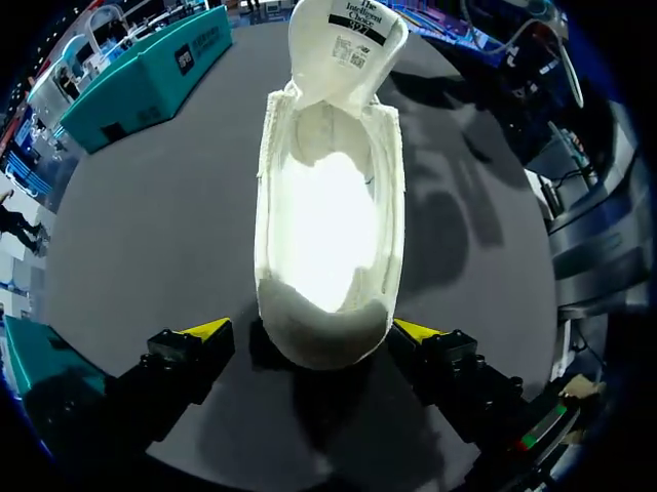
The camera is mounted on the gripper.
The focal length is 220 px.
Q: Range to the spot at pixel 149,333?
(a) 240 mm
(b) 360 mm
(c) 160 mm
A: (c)
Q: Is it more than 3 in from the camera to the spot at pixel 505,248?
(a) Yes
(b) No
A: (a)
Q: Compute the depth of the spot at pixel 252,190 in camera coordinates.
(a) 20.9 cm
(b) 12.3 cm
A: (a)
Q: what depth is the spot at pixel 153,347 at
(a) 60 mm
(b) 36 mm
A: (a)
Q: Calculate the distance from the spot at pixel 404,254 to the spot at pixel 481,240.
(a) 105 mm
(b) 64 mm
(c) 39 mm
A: (a)
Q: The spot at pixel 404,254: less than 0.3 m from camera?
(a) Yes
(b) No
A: (a)
